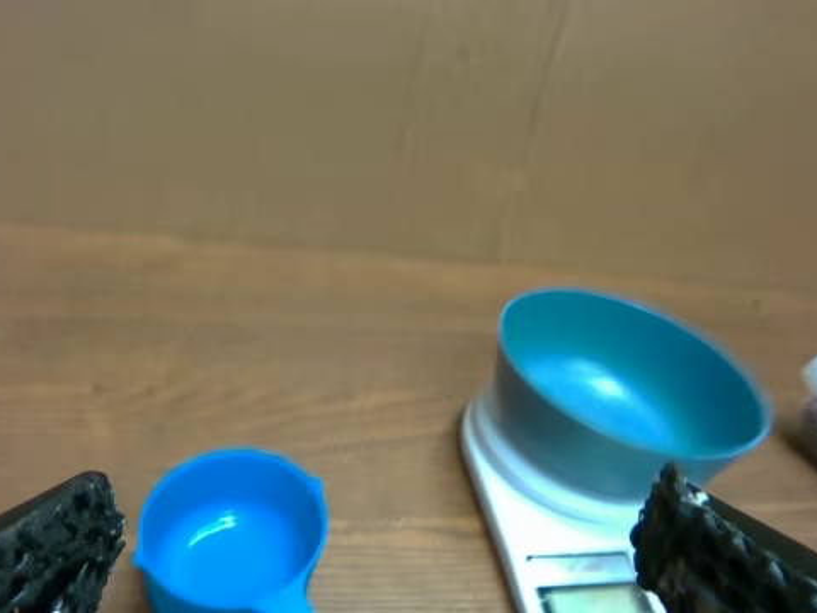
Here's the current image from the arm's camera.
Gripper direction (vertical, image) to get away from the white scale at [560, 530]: up.
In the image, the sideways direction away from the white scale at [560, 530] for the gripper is left.
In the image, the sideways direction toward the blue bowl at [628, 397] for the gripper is right.
